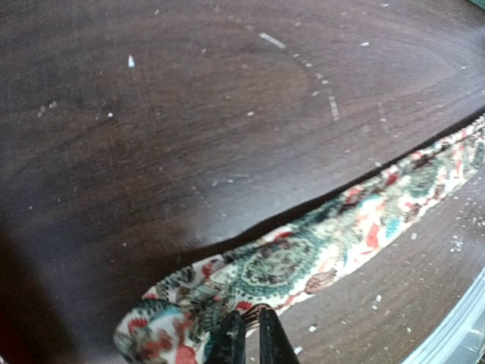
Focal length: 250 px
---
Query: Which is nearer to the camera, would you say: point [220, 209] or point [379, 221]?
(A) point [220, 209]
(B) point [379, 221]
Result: A
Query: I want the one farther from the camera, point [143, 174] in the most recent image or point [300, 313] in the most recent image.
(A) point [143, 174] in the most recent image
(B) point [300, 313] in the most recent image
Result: B
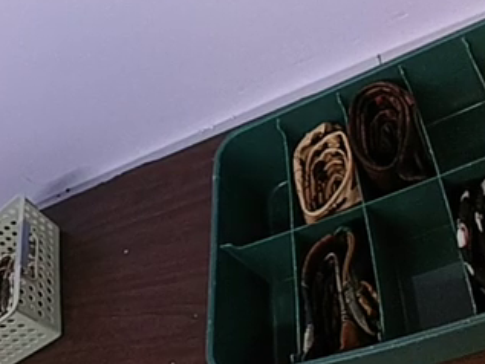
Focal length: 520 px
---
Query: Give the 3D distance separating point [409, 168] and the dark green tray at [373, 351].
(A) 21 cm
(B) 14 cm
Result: B
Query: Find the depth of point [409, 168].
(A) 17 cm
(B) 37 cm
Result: B
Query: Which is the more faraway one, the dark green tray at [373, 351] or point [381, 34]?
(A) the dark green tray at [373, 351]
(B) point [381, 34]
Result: B
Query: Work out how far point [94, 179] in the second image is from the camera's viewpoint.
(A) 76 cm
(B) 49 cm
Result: A
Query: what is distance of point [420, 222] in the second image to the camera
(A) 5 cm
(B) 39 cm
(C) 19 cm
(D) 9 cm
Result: B
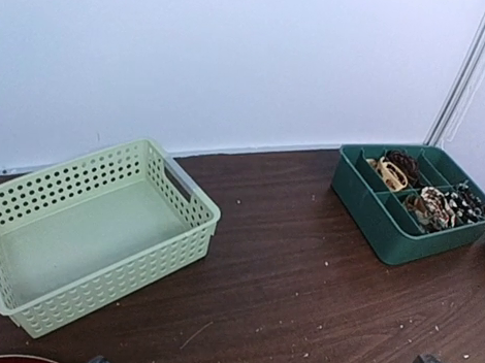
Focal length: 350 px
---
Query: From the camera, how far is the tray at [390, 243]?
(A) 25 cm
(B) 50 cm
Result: B
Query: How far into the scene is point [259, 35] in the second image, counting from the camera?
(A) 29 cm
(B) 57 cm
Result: B
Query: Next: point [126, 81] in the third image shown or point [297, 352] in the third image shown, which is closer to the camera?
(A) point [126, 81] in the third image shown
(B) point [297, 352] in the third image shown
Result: B
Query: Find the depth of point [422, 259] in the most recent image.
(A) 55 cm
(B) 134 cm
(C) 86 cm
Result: A
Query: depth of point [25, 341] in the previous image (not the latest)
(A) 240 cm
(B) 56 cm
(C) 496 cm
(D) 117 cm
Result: B
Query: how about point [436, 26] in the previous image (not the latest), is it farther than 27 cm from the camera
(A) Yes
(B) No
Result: A
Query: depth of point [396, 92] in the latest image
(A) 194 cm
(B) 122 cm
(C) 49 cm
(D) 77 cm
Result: D
